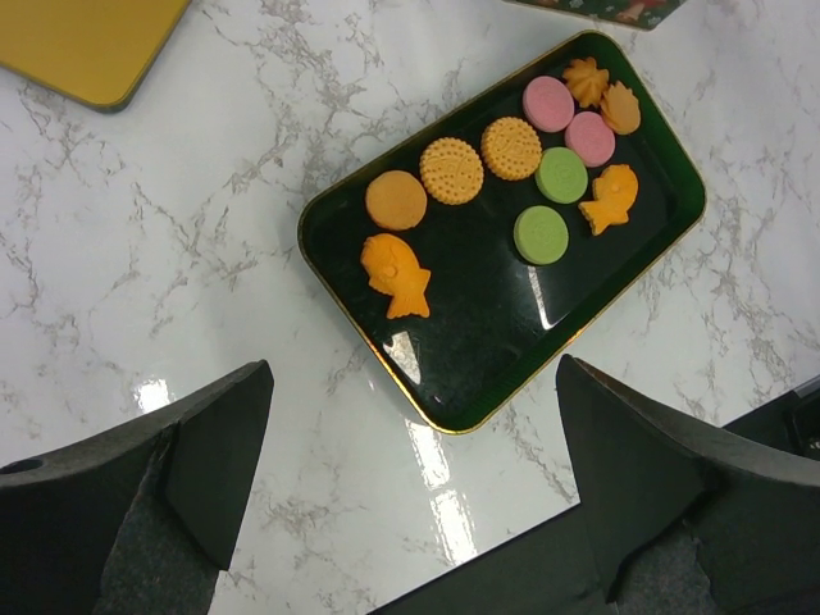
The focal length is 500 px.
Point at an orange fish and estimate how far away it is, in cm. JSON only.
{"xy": [393, 269], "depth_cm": 32.6}
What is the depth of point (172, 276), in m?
0.302
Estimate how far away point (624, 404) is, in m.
0.103
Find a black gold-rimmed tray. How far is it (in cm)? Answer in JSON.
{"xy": [505, 314], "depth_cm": 36.8}
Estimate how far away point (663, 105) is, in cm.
44.6
